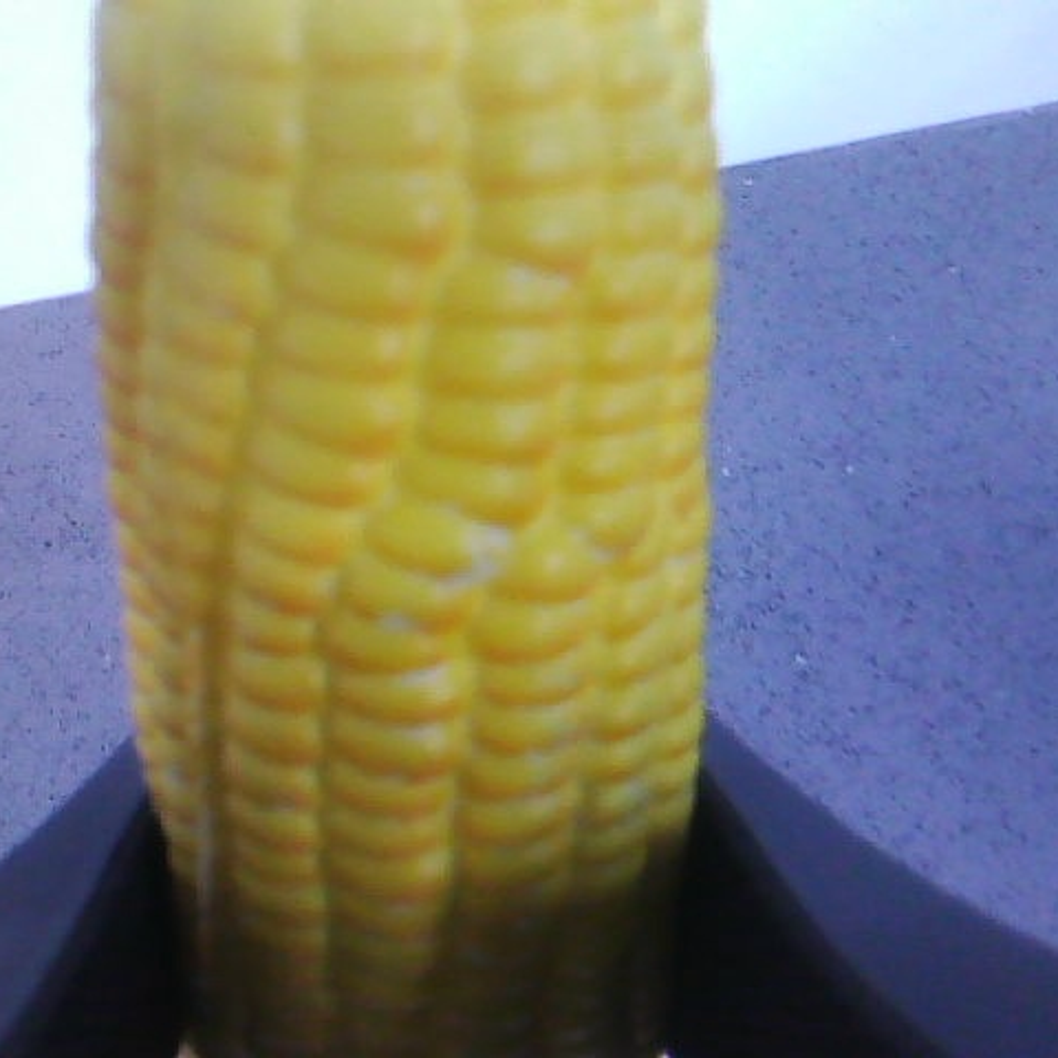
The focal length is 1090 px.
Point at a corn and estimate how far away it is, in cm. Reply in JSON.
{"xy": [404, 236], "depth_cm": 7.2}
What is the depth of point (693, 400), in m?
0.085
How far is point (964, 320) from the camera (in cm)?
47.4
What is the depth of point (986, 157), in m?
0.509
